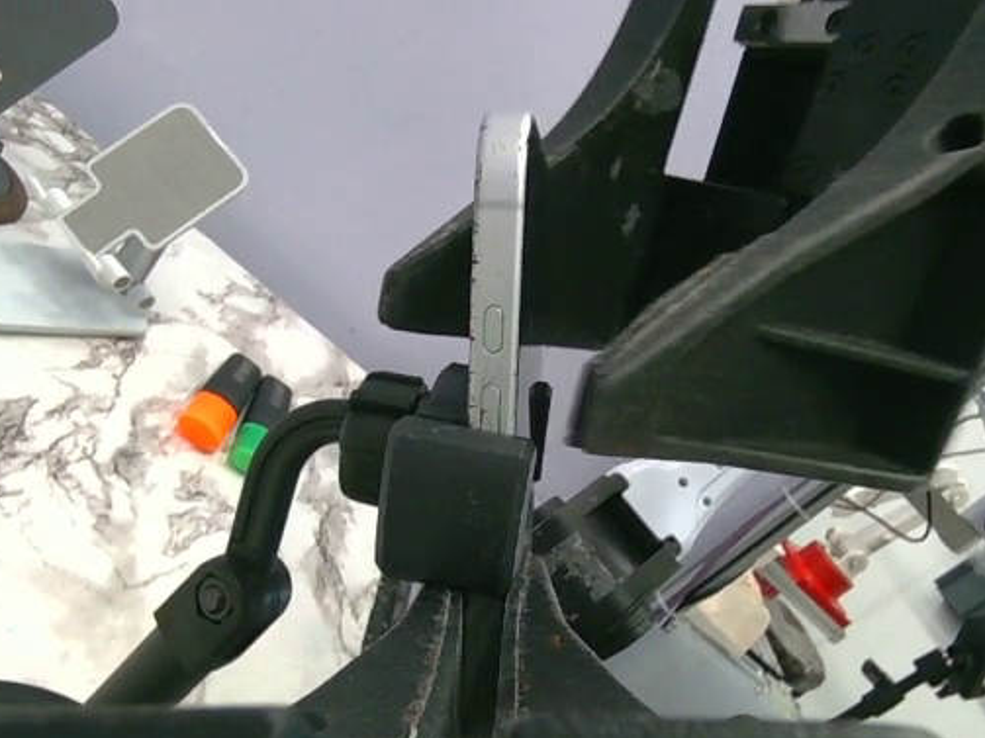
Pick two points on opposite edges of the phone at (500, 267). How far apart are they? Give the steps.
Actual size ≈ 4.8 cm
Endpoints: (497, 431), (503, 114)
Size in pixels = √((503 − 497)² + (431 − 114)²) = 317 px
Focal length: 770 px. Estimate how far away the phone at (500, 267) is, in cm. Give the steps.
Distance = focal length × actual size / size in pixels = 770 × 4.8 / 317 = 11.7 cm
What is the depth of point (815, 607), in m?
1.370
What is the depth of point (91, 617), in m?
0.315
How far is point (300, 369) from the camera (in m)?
0.590
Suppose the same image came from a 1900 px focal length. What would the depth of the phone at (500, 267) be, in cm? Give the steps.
Distance = focal length × actual size / size in pixels = 1900 × 4.8 / 317 = 28.8 cm
